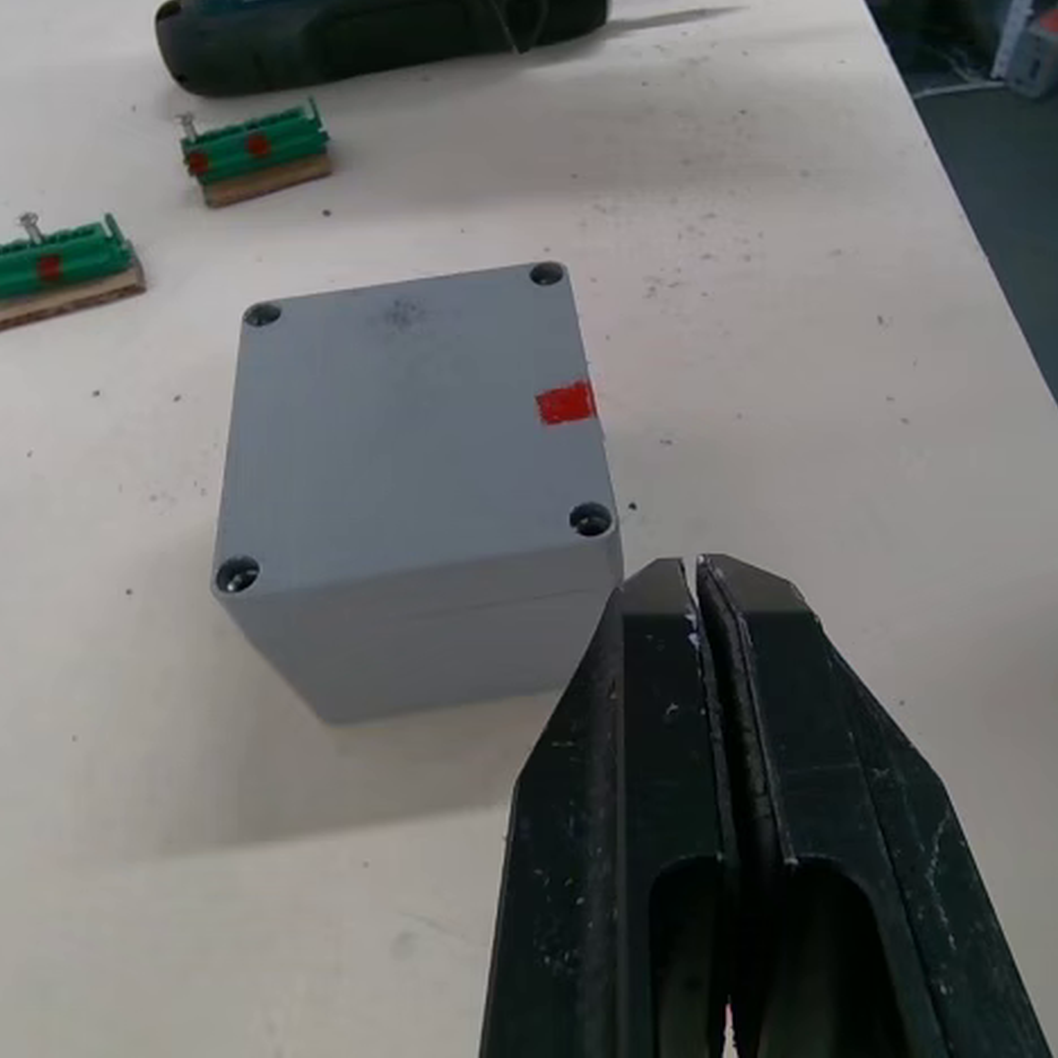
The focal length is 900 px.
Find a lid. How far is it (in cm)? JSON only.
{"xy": [408, 414], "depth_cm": 17.2}
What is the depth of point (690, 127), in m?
0.318
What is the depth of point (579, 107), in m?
0.326
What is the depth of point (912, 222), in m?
0.282
